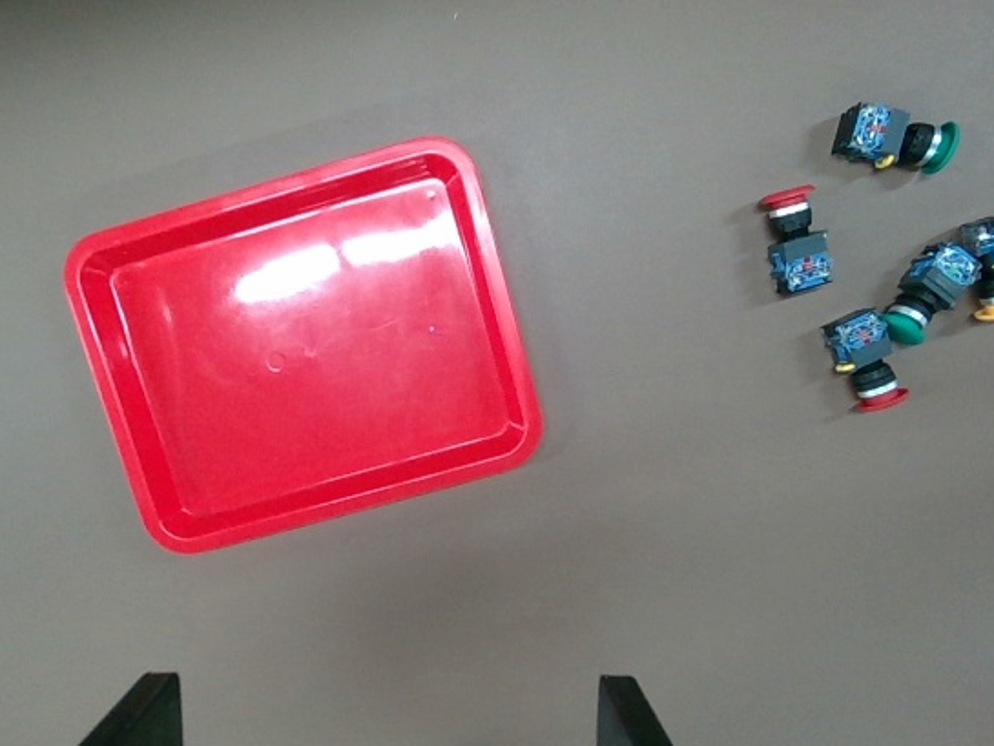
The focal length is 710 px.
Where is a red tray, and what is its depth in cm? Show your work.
Pixel: (303, 343)
Edges: (104, 402), (507, 293)
Size in the image = sqrt((507 - 104)^2 + (402 - 293)^2) = 417 px
True size: about 32.9 cm
Depth = focal length * true size / size in the image = 710 * 32.9 / 417 = 56.0 cm
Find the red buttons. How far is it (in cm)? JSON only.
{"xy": [796, 252], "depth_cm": 54.2}
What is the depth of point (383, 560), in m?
0.60
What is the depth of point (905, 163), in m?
0.55
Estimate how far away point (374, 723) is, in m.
0.62
